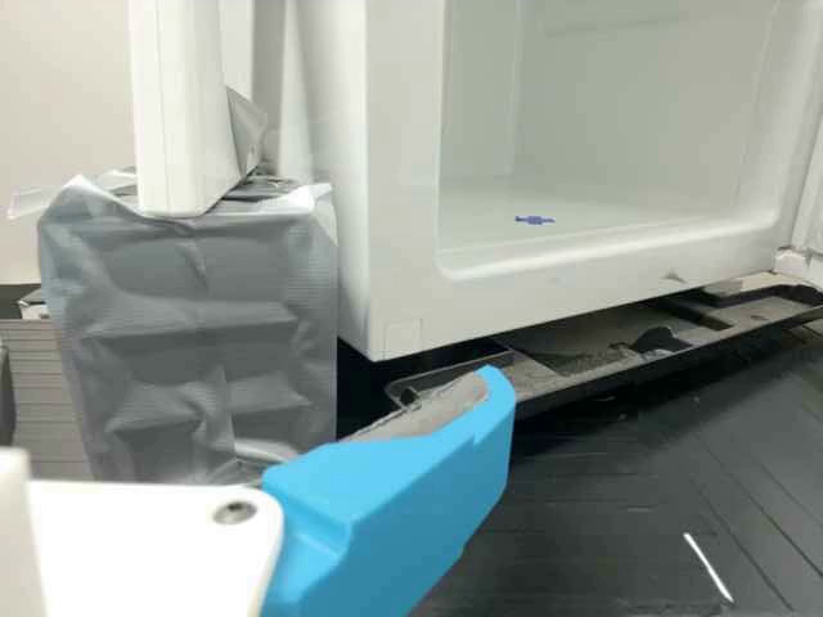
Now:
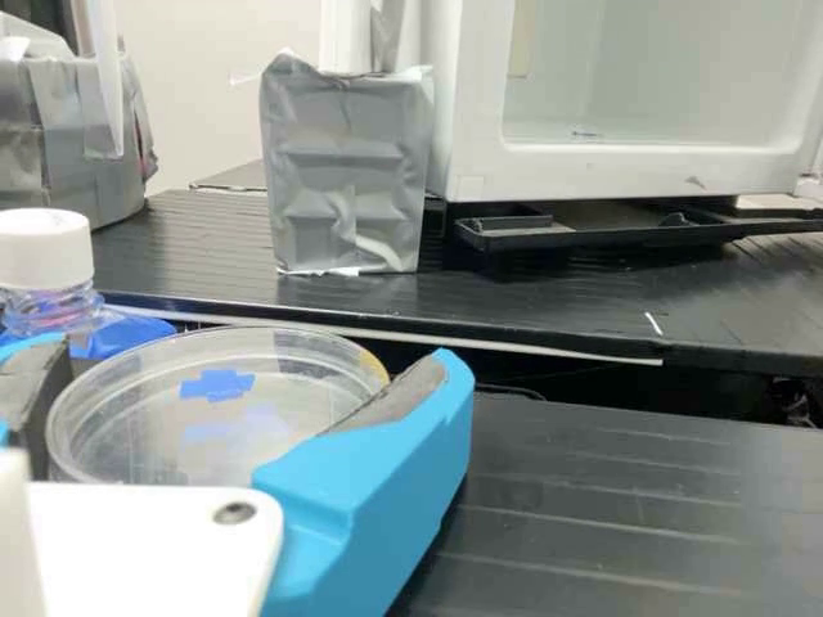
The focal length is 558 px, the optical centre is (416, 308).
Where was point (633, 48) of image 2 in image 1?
[559, 99]
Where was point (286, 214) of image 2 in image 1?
[111, 428]
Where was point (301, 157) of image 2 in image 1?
[126, 341]
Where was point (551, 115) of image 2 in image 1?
[472, 174]
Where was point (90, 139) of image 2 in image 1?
out of view
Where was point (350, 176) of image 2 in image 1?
[215, 357]
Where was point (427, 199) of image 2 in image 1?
[341, 350]
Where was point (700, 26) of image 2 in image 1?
[637, 76]
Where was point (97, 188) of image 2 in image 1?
out of view
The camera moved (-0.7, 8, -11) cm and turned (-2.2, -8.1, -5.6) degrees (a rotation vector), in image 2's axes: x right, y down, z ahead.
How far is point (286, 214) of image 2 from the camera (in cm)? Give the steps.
In image 1: (111, 428)
Lens distortion: small
Corrected for the turn = (111, 428) rotated by (2.2, 8.1, 5.6) degrees = (200, 374)
Shift in y = 374 - 214 = 160 px
Pixels from centre = 374 - 308 = 66 px
Depth = (focal length * move down - pixels from centre * move ahead) / shift = (558 * 8 - 66 * (-11)) / 160 = (4464 - (-726)) / 160 = 5190 / 160 = 32.4 cm
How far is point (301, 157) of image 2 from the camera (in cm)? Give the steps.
In image 1: (126, 341)
Lens distortion: small
Corrected for the turn = (126, 341) rotated by (2.2, 8.1, 5.6) degrees = (219, 295)
Shift in y = 295 - 157 = 138 px
Pixels from centre = 295 - 308 = -13 px
Depth = (focal length * move down - pixels from centre * move ahead) / shift = (558 * 8 - (-13) * (-11)) / 138 = (4464 - 143) / 138 = 4321 / 138 = 31.3 cm
